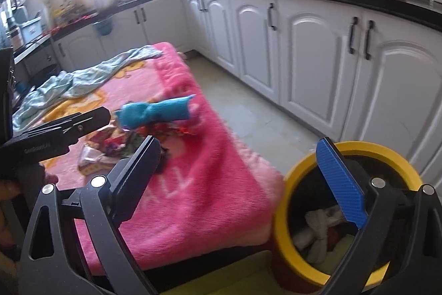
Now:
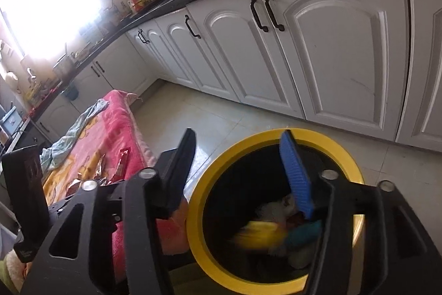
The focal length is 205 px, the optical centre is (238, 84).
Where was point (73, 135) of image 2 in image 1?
[108, 71]
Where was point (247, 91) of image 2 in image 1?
[294, 97]
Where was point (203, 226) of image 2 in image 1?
[286, 218]
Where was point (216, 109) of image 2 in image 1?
[248, 101]
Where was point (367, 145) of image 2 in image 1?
hidden
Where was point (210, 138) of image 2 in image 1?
[235, 127]
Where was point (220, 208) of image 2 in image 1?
[293, 202]
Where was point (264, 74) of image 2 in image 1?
[324, 89]
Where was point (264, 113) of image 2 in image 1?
[296, 124]
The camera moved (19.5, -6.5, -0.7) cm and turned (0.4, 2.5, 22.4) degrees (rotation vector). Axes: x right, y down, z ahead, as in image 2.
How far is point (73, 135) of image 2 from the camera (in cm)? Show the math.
In image 1: (108, 71)
Lens distortion: too large to triangulate
Depth ≈ 61.3 cm
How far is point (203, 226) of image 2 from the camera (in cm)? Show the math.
In image 1: (286, 218)
Lens distortion: too large to triangulate
Depth ≈ 27.2 cm
